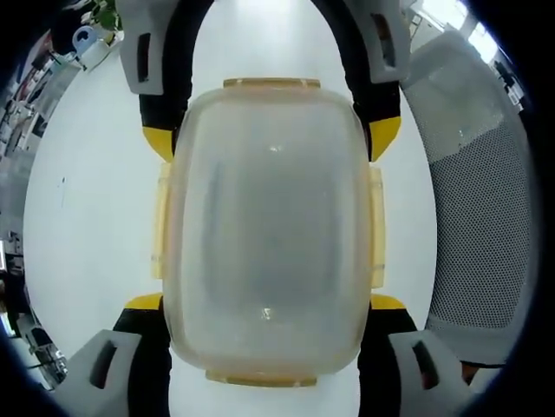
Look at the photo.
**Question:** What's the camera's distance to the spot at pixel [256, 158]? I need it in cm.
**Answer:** 10.7 cm

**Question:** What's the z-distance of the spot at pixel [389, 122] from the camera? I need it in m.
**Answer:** 0.077 m

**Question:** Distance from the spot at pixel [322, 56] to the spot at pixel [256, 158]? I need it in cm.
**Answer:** 23.0 cm

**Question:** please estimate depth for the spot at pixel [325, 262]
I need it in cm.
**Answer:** 9.9 cm

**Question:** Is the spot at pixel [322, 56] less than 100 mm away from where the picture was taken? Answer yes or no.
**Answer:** no

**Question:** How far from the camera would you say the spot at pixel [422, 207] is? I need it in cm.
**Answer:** 15.6 cm

